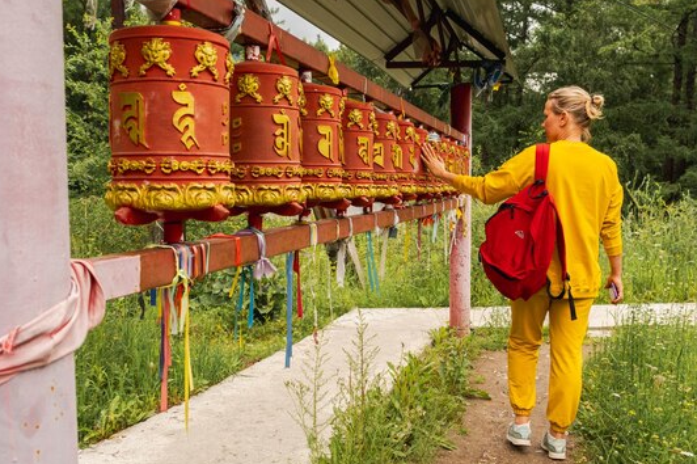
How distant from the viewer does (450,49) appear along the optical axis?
16.7ft

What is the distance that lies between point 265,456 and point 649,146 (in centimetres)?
1947

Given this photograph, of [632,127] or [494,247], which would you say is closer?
[494,247]

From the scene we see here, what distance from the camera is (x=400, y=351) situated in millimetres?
4756

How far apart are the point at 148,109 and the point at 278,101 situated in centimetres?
40

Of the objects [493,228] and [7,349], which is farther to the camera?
[493,228]

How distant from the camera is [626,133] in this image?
789 inches

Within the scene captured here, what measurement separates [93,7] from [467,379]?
3.62 meters

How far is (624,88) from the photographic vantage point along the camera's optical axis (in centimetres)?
1943

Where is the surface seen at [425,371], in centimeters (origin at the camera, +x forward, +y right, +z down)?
(427, 47, 85)

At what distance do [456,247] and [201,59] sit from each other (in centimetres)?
428

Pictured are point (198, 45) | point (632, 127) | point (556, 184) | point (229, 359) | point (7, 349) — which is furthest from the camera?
point (632, 127)

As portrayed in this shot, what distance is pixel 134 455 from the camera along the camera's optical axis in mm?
2851

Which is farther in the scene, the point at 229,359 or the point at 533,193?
the point at 229,359

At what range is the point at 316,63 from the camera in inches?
77.2

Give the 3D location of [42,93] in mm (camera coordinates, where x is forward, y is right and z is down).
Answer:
(847, -366, -165)

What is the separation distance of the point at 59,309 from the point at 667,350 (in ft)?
11.7

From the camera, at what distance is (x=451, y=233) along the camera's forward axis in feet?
16.9

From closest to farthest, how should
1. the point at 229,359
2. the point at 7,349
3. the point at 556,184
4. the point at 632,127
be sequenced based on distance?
the point at 7,349
the point at 556,184
the point at 229,359
the point at 632,127

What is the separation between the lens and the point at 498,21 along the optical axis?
16.3 feet

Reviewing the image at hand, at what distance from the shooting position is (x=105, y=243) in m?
6.36

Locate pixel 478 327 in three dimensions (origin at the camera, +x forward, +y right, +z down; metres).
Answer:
(5.74, 1.07, 0.78)

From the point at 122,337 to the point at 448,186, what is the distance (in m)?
2.08
